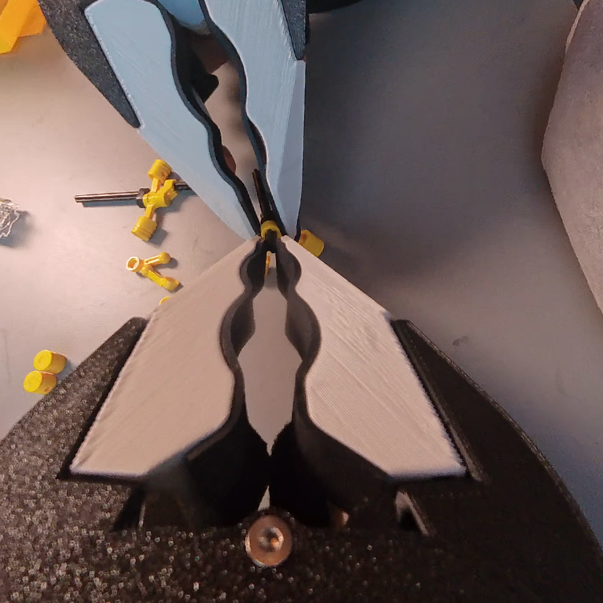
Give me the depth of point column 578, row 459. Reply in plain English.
From where the picture was taken, point column 578, row 459 is about 13.9 centimeters away.
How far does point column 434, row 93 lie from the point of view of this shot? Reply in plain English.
The depth at point column 434, row 93 is 20.1 centimeters.
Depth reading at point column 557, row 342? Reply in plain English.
The distance from the camera to point column 557, row 342 comes out to 15.2 centimeters.
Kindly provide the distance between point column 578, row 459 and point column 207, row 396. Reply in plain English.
The distance of point column 578, row 459 from point column 207, row 396 is about 12.8 centimeters.
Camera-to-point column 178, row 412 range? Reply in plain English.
In this image, the depth of point column 178, row 412 is roughly 7.3 centimeters.
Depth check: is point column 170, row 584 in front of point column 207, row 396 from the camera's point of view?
yes
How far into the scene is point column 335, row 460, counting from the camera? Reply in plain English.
Point column 335, row 460 sits 7.1 centimeters from the camera.
